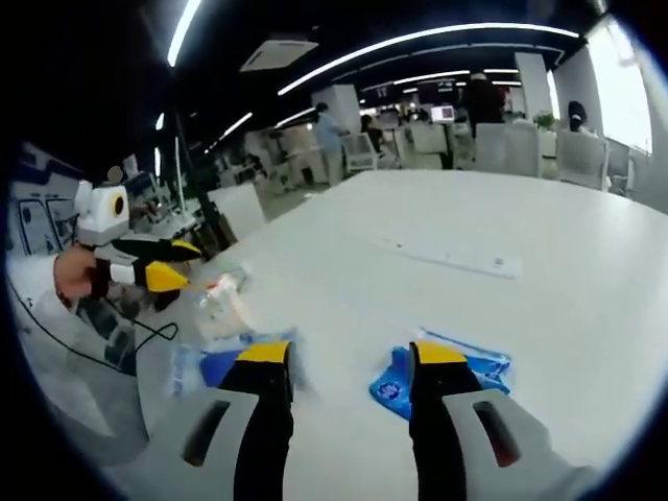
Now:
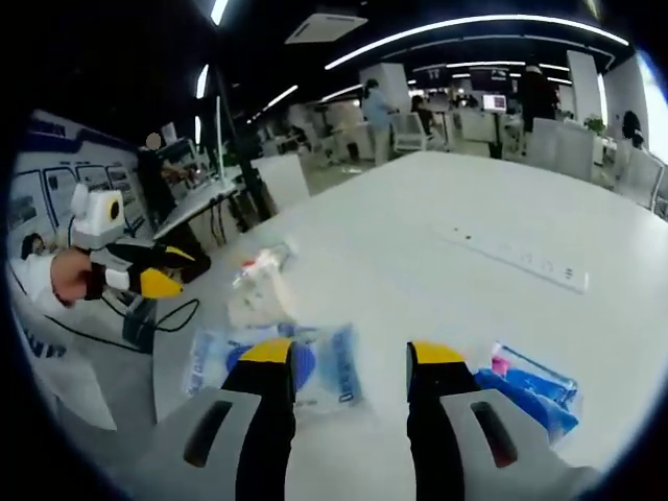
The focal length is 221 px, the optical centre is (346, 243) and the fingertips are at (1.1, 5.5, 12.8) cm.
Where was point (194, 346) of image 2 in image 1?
[173, 357]
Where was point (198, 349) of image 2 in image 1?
[176, 359]
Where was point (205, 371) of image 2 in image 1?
[184, 377]
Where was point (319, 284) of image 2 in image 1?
[272, 300]
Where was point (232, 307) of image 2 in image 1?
[201, 323]
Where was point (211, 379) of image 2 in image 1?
[189, 384]
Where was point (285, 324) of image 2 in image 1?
[245, 333]
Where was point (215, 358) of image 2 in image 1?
[191, 366]
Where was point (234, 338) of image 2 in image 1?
[205, 349]
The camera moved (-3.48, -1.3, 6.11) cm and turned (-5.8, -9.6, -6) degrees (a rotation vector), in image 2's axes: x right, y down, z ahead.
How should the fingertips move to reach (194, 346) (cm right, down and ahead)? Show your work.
Match in image 1: (173, 357)
Lens distortion: too large to triangulate
Estimated depth ≈ 20.9 cm
Right of the camera ≈ -19.3 cm
Down from the camera ≈ 13.1 cm
Offset = (right, down, depth) − fingertips = (-19.3, 13.1, 20.9) − (1.1, 5.5, 12.8) = (-20.4, 7.6, 8.1) cm
Would closing now pinch that exact spot? no
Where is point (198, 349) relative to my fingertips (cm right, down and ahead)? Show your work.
Match in image 1: (176, 359)
Lens distortion: too large to triangulate
Estimated depth ≈ 21.0 cm
Right of the camera ≈ -18.7 cm
Down from the camera ≈ 13.5 cm
Offset = (right, down, depth) − fingertips = (-18.7, 13.5, 21.0) − (1.1, 5.5, 12.8) = (-19.8, 8.0, 8.2) cm
Would closing now pinch that exact spot? no
